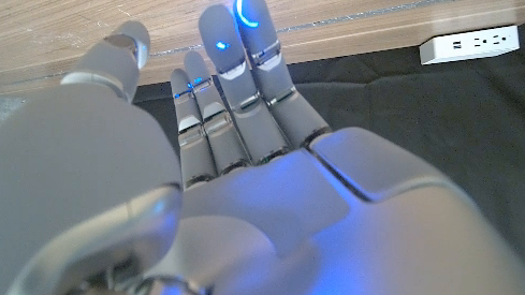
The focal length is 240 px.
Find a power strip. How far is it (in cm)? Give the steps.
Location: (484, 43)
Edge pixels: (467, 33), (471, 58)
Span in pixels = √((471 − 467)² + (58 − 33)²) = 25 px
True span ≈ 5.1 cm
Distance from the camera = focal length × true span ÷ span in pixels = 240 × 5.1 ÷ 25 = 49.0 cm
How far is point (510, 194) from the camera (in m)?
0.505
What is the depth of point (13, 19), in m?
0.323
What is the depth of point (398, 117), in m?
0.579
